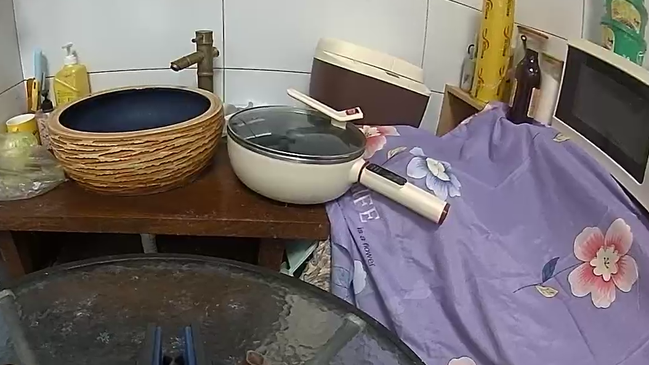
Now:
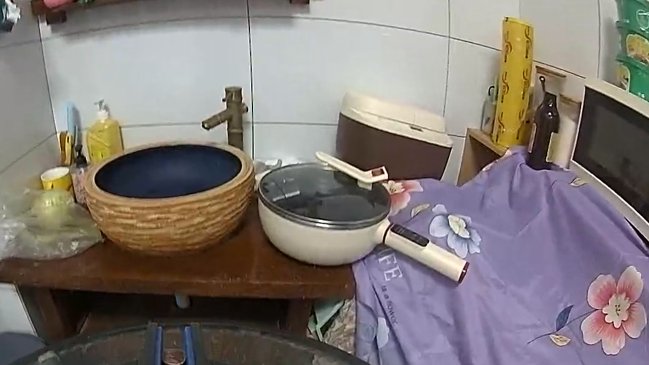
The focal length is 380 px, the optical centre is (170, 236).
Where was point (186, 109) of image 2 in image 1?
[156, 53]
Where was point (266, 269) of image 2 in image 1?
[235, 208]
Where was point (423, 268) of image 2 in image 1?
[401, 208]
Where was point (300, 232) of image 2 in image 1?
[272, 167]
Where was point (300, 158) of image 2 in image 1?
[271, 101]
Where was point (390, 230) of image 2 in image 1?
[366, 168]
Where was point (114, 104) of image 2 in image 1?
[82, 49]
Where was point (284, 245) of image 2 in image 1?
[254, 183]
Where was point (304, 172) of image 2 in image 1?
[276, 113]
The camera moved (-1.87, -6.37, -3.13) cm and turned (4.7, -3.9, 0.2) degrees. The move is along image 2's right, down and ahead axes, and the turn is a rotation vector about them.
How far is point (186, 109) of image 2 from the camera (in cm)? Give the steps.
In image 1: (156, 53)
Lens distortion: too large to triangulate
Depth ≈ 103.4 cm
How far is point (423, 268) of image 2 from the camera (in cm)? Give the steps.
In image 1: (401, 208)
Lens distortion: too large to triangulate
Depth ≈ 60.9 cm
